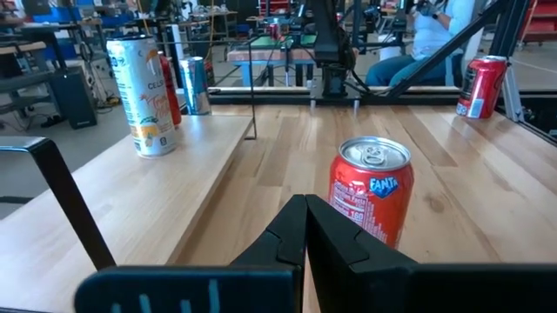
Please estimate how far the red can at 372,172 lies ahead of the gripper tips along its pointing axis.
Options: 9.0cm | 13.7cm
9.0cm
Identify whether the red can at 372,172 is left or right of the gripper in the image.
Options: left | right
right
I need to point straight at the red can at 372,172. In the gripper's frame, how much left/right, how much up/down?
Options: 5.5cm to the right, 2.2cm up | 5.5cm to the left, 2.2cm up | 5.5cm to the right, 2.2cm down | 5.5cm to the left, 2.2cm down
5.5cm to the right, 2.2cm down
